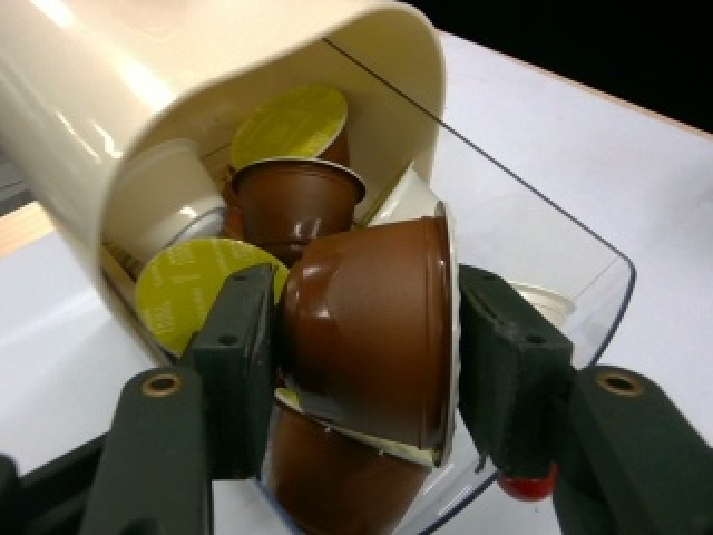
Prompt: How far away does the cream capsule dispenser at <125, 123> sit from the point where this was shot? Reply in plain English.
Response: Maybe 10.1 centimetres.

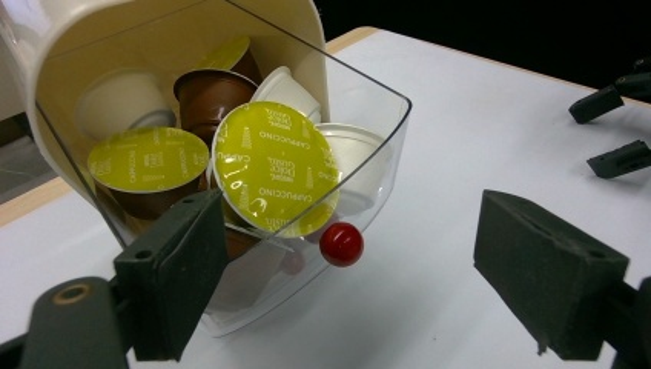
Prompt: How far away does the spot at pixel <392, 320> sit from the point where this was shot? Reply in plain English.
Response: Maybe 23.3 centimetres.

